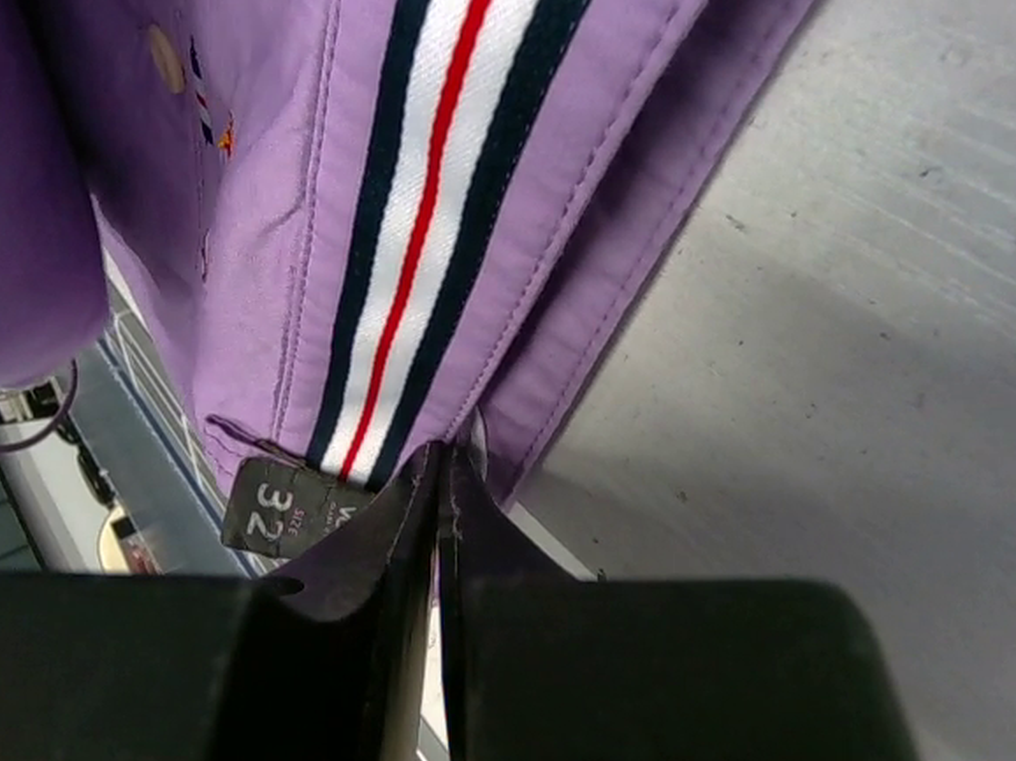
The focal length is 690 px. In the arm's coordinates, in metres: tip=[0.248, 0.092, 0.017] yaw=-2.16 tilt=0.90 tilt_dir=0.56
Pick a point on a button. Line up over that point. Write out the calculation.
Button: at (166, 60)
Going straight down, the gripper lands at: (469, 448)
Error right in the picture ≈ -0.085 m
Error up in the picture ≈ 0.073 m
Picture right, in the arm's axes = (cos(yaw), sin(yaw)) = (cos(-2.16), sin(-2.16)) = (-0.556, -0.831)
Picture up, in the arm's axes = (-sin(yaw), cos(yaw)) = (0.831, -0.556)
Move = error right * picture right + error up * picture up = -0.085 * (-0.556, -0.831) + 0.073 * (0.831, -0.556) = (0.108, 0.030) m
Target = tip + move = (0.248, 0.092) + (0.108, 0.030) = (0.356, 0.122) m
Distance to move = sqrt(0.108^2 + 0.030^2) = 0.112 m
Already lined up (within 0.02 m)? 0.112 >= 0.02, so no
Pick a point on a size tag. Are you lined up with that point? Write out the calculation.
Size tag: at (283, 507)
Going straight down, the gripper lands at: (469, 448)
Error right in the picture ≈ -0.037 m
Error up in the picture ≈ -0.024 m
Picture right, in the arm's axes = (cos(yaw), sin(yaw)) = (cos(-2.16), sin(-2.16)) = (-0.556, -0.831)
Picture up, in the arm's axes = (-sin(yaw), cos(yaw)) = (0.831, -0.556)
Move = error right * picture right + error up * picture up = -0.037 * (-0.556, -0.831) + (-0.024) * (0.831, -0.556) = (0.001, 0.044) m
Target = tip + move = (0.248, 0.092) + (0.001, 0.044) = (0.249, 0.136) m
Distance to move = sqrt(0.001^2 + 0.044^2) = 0.044 m
Lined up (within 0.02 m)? 0.044 >= 0.02, so no
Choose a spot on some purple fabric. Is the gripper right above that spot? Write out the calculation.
Purple fabric: at (6, 287)
Going straight down, the gripper lands at: (469, 448)
Error right in the picture ≈ -0.104 m
Error up in the picture ≈ 0.022 m
Picture right, in the arm's axes = (cos(yaw), sin(yaw)) = (cos(-2.16), sin(-2.16)) = (-0.556, -0.831)
Picture up, in the arm's axes = (-sin(yaw), cos(yaw)) = (0.831, -0.556)
Move = error right * picture right + error up * picture up = -0.104 * (-0.556, -0.831) + 0.022 * (0.831, -0.556) = (0.076, 0.074) m
Target = tip + move = (0.248, 0.092) + (0.076, 0.074) = (0.324, 0.166) m
Distance to move = sqrt(0.076^2 + 0.074^2) = 0.106 m
Lined up (within 0.02 m)? 0.106 >= 0.02, so no
